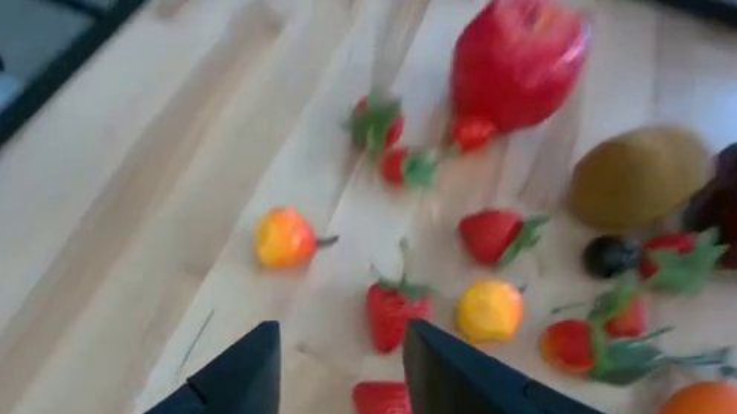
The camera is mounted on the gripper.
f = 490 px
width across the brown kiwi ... 5.0 cm
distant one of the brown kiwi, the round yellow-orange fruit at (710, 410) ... The brown kiwi
